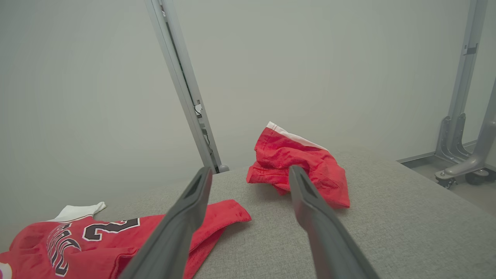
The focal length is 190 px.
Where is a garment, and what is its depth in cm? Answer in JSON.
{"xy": [285, 150], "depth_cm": 28.7}
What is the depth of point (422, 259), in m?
0.180
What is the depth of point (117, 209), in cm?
38.2
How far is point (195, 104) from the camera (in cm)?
65.4
